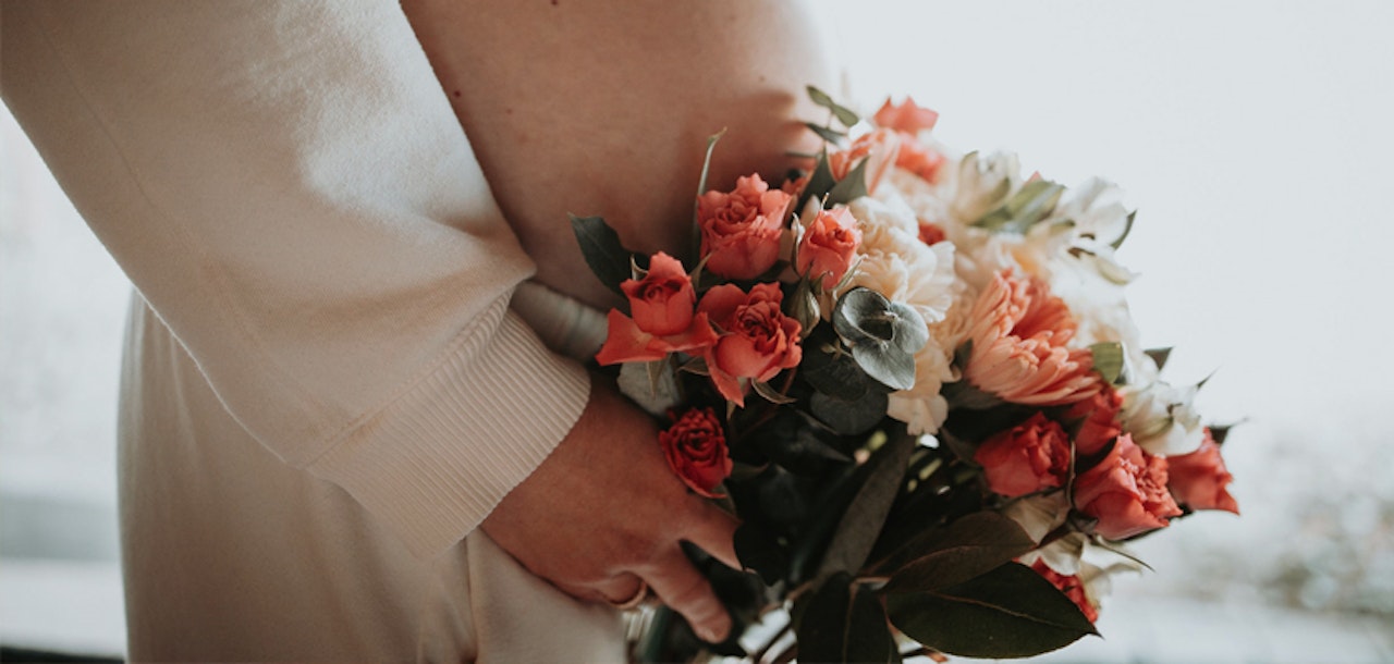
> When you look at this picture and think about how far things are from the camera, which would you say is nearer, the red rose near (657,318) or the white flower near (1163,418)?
the red rose
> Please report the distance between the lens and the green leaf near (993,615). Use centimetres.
41.3 cm
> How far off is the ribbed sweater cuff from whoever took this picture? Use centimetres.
43.0 cm
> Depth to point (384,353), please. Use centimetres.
40.7 cm
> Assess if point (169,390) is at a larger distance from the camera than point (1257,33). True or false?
false
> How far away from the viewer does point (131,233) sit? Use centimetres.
38.3 cm
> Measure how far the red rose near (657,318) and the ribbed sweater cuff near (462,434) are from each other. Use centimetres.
11.3 cm
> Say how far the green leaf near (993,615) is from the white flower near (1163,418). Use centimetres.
11.7 cm
